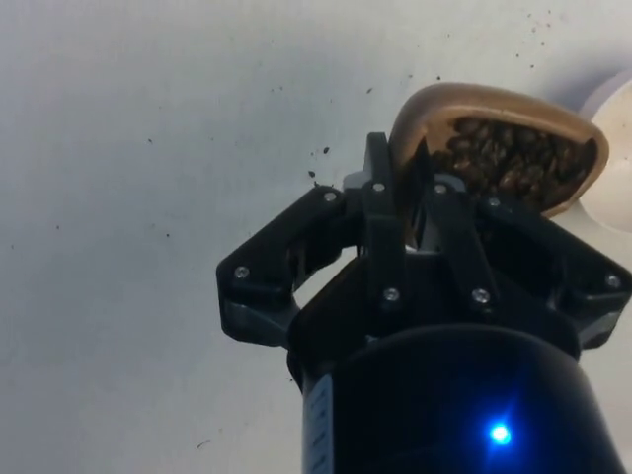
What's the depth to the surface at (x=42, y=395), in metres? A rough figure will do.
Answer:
~0.52m.
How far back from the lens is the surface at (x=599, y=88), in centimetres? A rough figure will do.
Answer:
~39cm.
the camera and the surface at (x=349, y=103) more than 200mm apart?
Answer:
Yep.
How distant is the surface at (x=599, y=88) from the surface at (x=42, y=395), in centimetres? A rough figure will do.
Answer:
~50cm.
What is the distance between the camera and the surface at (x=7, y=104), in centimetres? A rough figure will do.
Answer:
~40cm.
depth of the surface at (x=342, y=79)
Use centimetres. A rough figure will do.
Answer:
~41cm.
